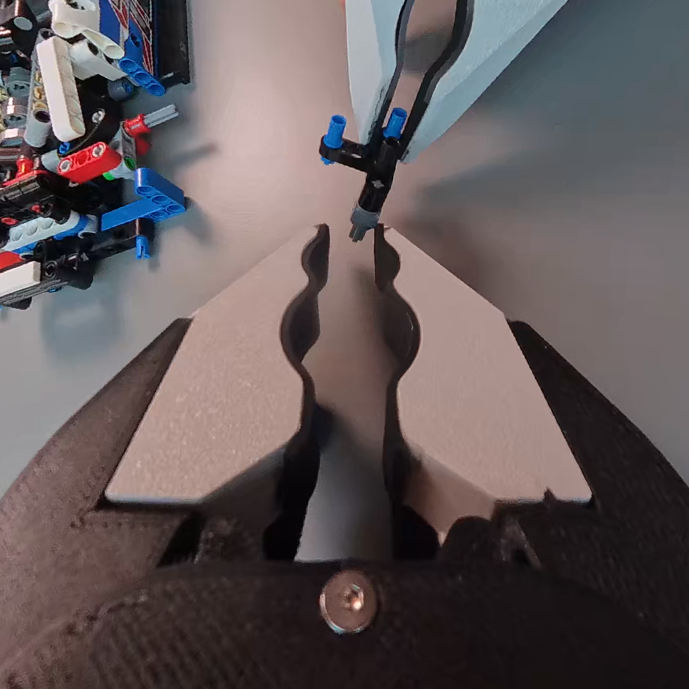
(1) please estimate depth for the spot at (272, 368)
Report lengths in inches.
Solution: Around 3.4 inches
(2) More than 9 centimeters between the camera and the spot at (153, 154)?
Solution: Yes
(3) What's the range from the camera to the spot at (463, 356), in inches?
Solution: Around 3.5 inches
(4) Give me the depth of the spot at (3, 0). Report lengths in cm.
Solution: Around 17.1 centimeters
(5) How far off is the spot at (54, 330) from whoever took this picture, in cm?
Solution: Around 20.2 centimeters
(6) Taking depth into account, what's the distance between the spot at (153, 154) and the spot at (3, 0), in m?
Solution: Around 0.077 meters
